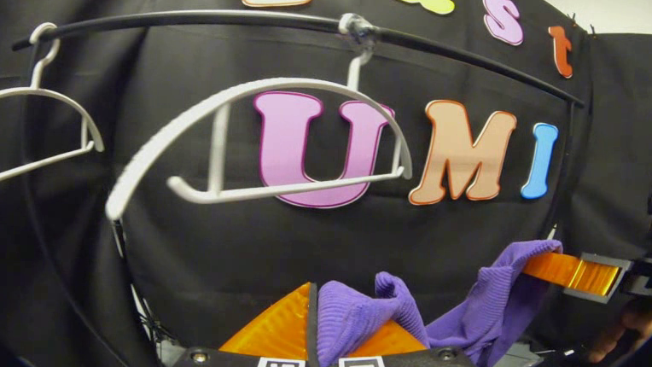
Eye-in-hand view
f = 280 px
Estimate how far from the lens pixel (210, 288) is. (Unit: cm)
61.5 cm.
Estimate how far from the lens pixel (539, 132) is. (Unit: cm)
61.6 cm.
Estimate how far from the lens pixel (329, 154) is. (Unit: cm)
60.8 cm.
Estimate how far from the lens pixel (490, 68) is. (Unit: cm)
26.7 cm.
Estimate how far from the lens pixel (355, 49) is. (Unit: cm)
23.4 cm.
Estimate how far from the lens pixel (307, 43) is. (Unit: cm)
52.2 cm.
